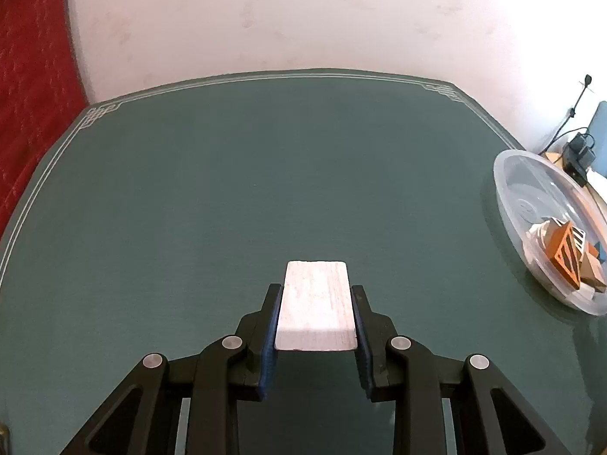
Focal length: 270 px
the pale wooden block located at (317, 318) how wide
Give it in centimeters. About 2.8 centimeters
